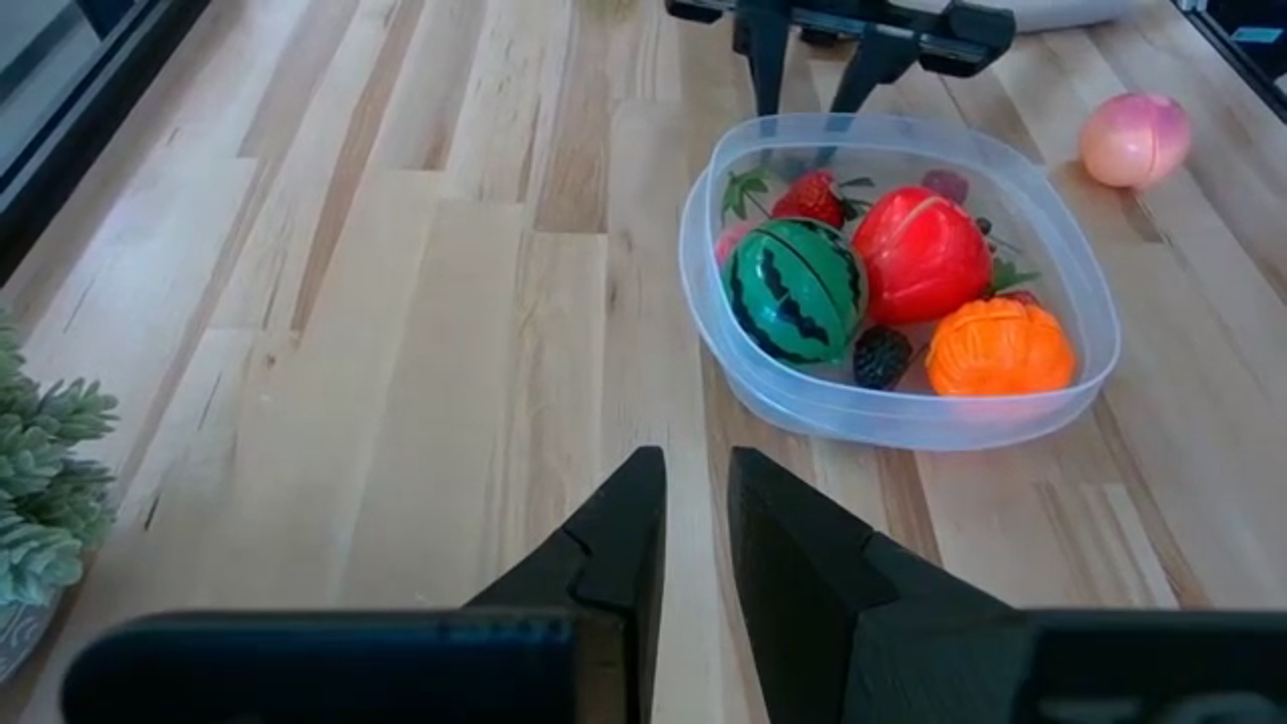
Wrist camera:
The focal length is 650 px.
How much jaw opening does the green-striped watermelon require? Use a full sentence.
The breadth of the green-striped watermelon is about 0.048 metres.
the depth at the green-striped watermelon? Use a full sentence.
The picture puts the green-striped watermelon at a depth of 0.237 metres.
